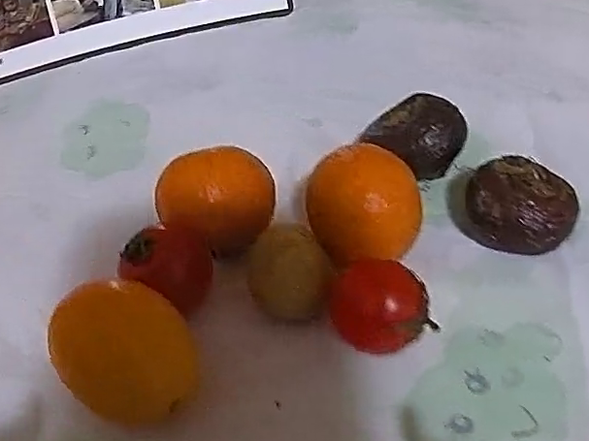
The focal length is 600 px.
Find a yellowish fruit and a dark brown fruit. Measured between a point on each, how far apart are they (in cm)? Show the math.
Yellowish fruit: pixel (287, 261), depth ≈ 16.9 cm
Dark brown fruit: pixel (524, 208), depth ≈ 17.0 cm
Offset in the image plane ≈ 8.1 cm
Depth offset = 17.0 - 16.9 = 0.1 cm
Total distance = sqrt(offset in the image plane^2 + depth offset^2) = sqrt(8.1^2 + 0.1^2) = 8.1 cm
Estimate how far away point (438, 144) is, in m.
0.195
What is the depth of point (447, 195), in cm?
20.6
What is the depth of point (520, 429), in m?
0.140
